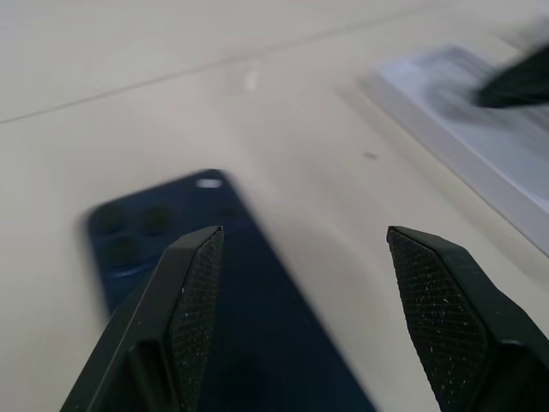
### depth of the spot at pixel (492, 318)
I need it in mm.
61

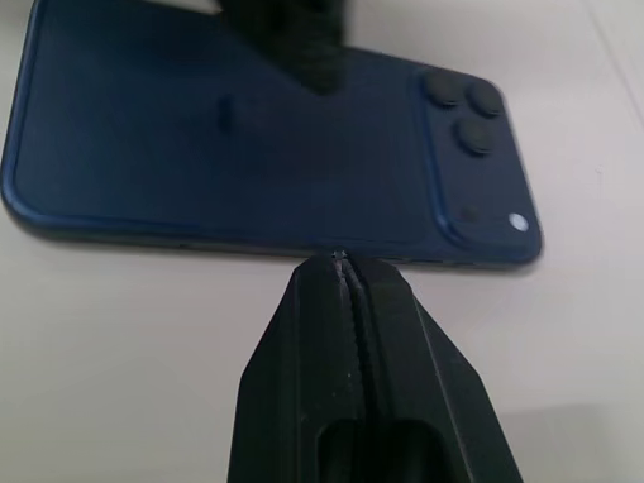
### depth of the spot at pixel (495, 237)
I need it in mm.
194

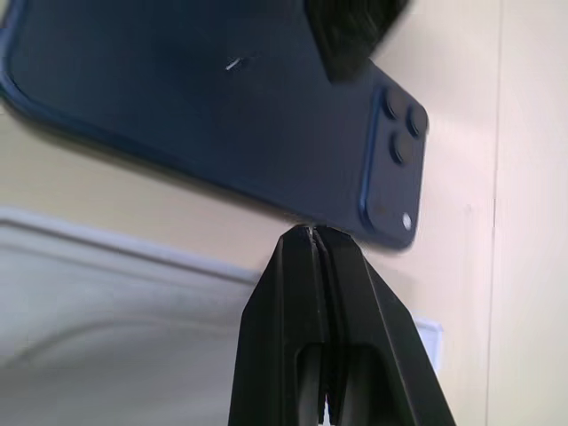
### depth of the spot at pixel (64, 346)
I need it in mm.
86

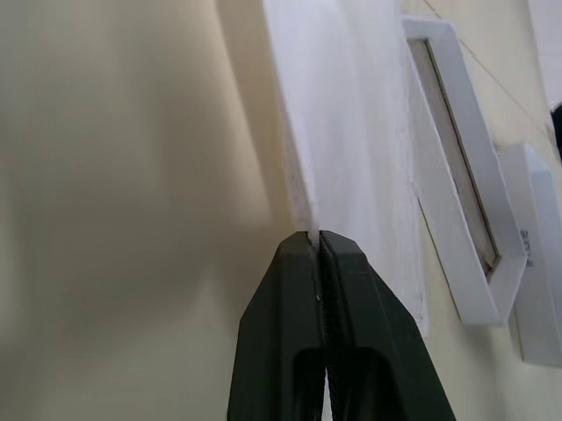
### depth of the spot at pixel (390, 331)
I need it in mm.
62

